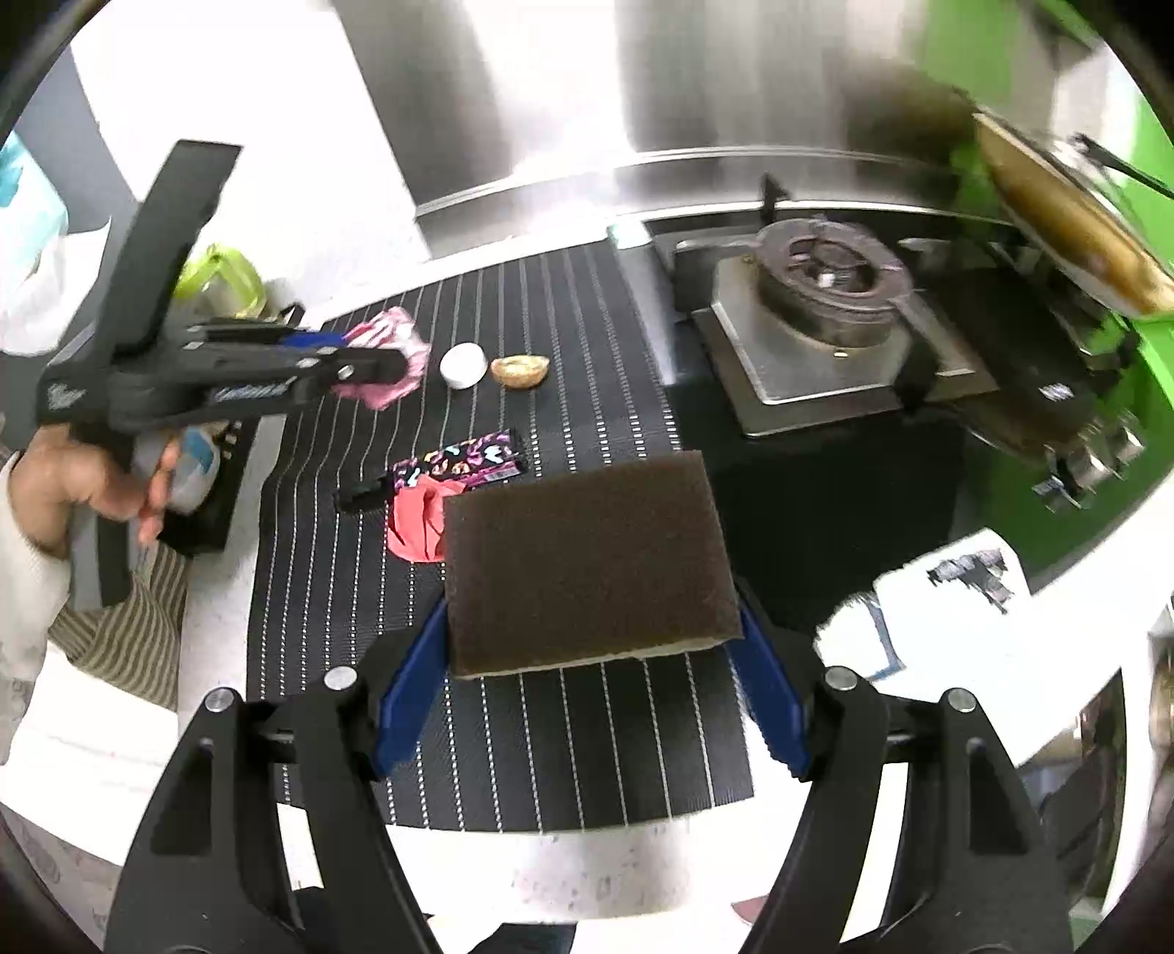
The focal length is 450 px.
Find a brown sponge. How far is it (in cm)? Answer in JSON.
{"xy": [601, 564], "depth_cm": 10.3}
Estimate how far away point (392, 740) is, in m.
0.064
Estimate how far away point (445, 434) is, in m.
0.289
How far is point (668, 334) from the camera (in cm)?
29.9
